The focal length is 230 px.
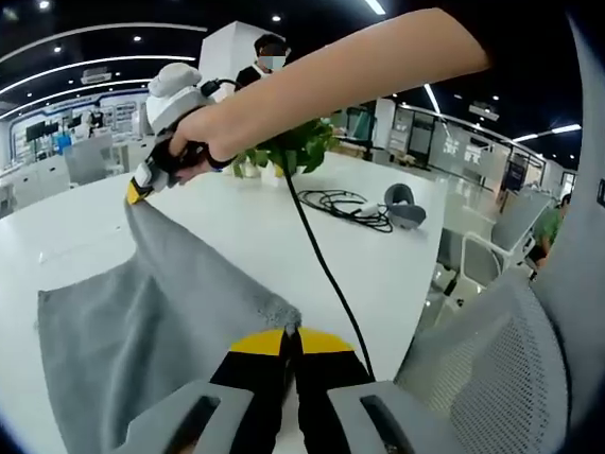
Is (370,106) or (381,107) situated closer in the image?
(370,106)

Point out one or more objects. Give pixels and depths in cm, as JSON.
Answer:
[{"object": "white table", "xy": [244, 228], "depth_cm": 48.9}]

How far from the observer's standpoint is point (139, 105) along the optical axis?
4269 millimetres

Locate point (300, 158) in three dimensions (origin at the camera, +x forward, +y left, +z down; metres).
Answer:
(0.650, 0.005, -0.204)

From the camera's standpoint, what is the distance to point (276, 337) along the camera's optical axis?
3.81 inches

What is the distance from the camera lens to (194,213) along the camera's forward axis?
52.3cm

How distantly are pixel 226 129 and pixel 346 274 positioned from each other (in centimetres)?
30.9

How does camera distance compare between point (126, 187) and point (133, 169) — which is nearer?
point (126, 187)

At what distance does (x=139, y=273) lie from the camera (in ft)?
0.963

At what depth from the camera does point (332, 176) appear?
1.030 meters

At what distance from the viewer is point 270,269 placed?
374 mm

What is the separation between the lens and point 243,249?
1.370ft

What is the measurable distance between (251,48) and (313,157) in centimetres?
336.8

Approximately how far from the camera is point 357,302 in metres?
0.329

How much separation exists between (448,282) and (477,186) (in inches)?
194.56

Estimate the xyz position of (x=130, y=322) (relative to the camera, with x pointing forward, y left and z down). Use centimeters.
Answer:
(21.0, 22.5, 12.6)

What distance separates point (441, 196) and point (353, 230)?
0.822m

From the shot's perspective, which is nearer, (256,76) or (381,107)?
(256,76)
